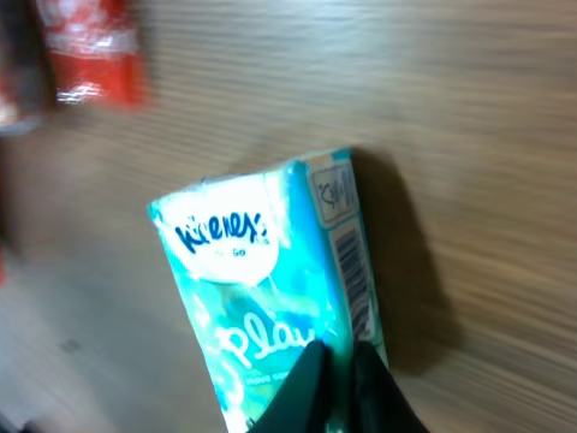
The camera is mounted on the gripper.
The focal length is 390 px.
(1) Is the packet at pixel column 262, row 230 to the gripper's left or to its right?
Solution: Left
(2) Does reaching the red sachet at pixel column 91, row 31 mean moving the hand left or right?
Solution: Left
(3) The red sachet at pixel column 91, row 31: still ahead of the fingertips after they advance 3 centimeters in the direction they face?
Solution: Yep
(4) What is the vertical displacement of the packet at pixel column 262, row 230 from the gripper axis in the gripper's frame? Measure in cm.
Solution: Up by 3.4 centimeters
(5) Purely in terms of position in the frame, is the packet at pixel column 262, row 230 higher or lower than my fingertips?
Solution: Higher
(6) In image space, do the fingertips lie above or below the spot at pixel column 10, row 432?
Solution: Above
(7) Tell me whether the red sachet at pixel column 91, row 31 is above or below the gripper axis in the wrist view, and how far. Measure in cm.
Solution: Up by 7.3 centimeters
